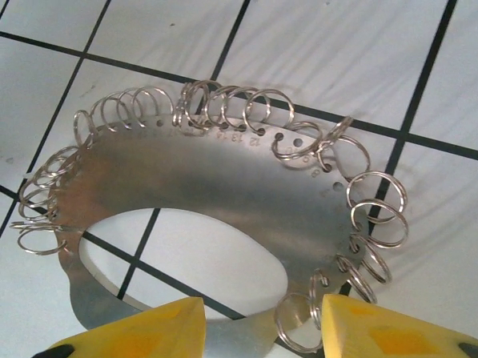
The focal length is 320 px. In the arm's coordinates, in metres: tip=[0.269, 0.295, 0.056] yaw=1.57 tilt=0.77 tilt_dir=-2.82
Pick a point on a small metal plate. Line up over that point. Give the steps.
Small metal plate: pixel (225, 175)
Going straight down, the gripper lands at: (293, 301)
Error right in the image: about -0.030 m
Error up in the image: about 0.059 m
Image right, in the arm's axes = (cos(yaw), sin(yaw)) = (cos(1.57), sin(1.57)) = (0.001, 1.000)
Image up, in the arm's axes = (-sin(yaw), cos(yaw)) = (-1.000, 0.001)
Move = error right * image right + error up * image up = -0.030 * (0.001, 1.000) + 0.059 * (-1.000, 0.001) = (-0.059, -0.030) m
New position = tip + move = (0.269, 0.295) + (-0.059, -0.030) = (0.210, 0.265) m
Length of the move = sqrt((-0.059)^2 + (-0.030)^2) = 0.066 m
Lined up already (within 0.02 m)? 0.066 >= 0.02, so no
